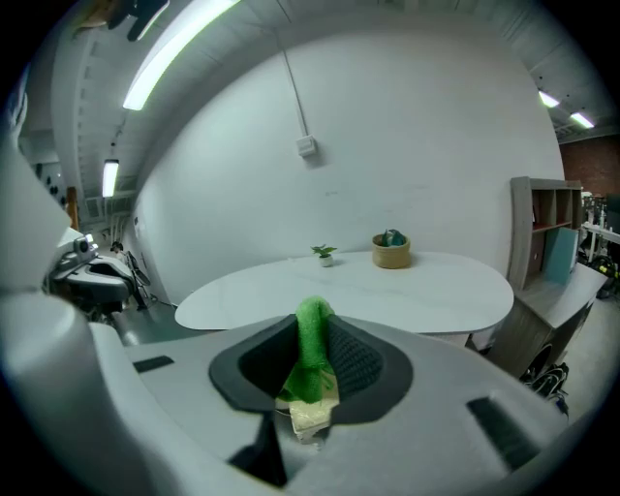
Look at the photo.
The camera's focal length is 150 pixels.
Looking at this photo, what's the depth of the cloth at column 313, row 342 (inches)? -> approx. 3.7 inches
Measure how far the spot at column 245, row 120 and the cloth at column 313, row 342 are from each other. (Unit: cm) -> approx. 118.3 centimeters
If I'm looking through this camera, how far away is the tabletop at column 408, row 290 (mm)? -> approx. 337 millimeters
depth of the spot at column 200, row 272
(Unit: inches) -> approx. 51.3 inches
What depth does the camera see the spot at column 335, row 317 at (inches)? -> approx. 3.9 inches
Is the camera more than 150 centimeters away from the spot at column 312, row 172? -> no
